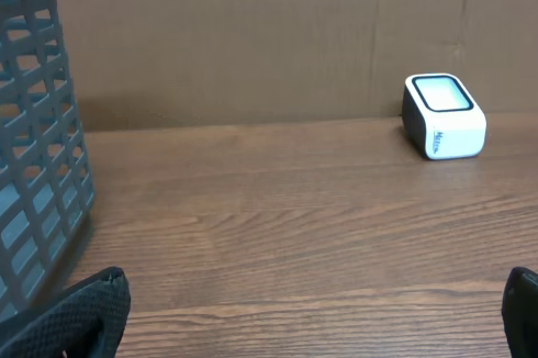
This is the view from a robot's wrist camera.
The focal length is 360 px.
What's the along-axis gap between the gripper tips and the large grey plastic basket @ <12, 160>?
About 13.5 cm
Where is the large grey plastic basket @ <12, 160> left-right relative to the gripper fingers, and how far?
19.3 cm left
